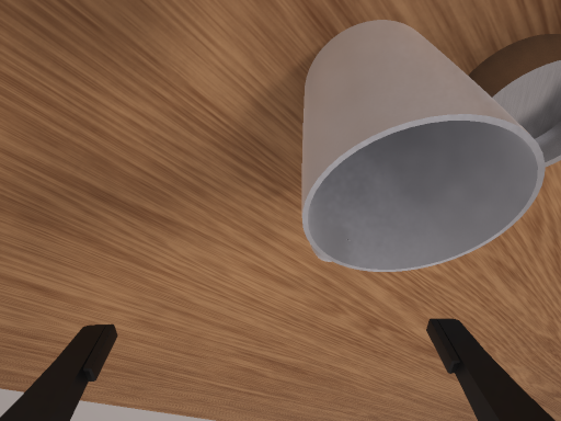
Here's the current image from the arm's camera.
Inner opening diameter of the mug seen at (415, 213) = 81 millimeters
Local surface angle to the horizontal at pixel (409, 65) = 85°
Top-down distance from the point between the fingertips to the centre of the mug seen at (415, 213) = 55 millimeters
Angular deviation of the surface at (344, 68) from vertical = 5°
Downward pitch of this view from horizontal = 41°
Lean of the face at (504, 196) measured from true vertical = 3°
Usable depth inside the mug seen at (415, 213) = 89 millimeters
